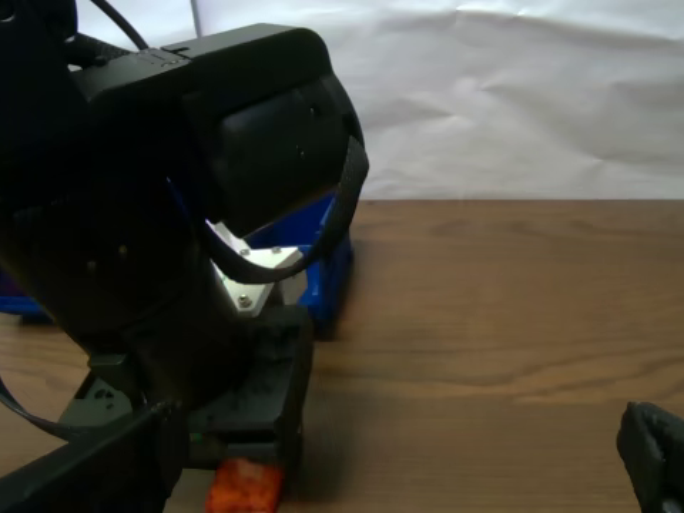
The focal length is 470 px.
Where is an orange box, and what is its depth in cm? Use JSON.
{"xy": [247, 488], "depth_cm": 23.7}
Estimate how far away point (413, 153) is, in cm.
56.9
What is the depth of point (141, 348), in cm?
16.8
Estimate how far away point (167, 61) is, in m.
0.14
